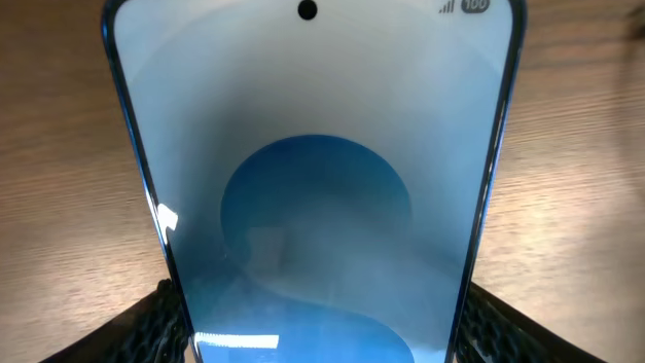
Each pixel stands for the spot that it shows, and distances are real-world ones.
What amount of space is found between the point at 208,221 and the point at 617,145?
0.224 meters

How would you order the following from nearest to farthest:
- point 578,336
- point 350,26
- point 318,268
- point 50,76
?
point 350,26, point 318,268, point 50,76, point 578,336

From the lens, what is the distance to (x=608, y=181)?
7.68 inches

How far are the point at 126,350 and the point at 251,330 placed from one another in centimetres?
3.6

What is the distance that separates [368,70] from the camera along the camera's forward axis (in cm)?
7.1

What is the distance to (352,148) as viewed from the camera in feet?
0.253

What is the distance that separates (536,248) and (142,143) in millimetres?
227

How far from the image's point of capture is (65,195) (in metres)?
0.184

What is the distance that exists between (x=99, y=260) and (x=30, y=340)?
3.31 inches

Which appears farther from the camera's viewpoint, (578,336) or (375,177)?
(578,336)

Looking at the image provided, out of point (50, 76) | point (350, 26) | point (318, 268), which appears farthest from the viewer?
point (50, 76)

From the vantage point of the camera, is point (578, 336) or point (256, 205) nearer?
point (256, 205)

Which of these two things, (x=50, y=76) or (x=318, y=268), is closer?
(x=318, y=268)

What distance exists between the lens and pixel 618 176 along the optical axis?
194mm

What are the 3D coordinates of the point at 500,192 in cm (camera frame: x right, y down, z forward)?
(10.4, 0.7, 19.4)

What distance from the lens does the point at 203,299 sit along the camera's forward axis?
0.091 meters

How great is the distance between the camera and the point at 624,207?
0.662 ft

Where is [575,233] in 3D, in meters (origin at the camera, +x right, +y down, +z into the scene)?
(0.159, 0.033, 0.207)

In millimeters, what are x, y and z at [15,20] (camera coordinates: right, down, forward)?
(-141, -74, 153)

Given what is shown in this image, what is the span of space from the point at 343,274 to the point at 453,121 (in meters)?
0.047

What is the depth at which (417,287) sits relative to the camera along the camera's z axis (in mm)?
89

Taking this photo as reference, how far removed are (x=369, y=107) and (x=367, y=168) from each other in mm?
14

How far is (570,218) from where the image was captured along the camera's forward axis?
7.99 inches
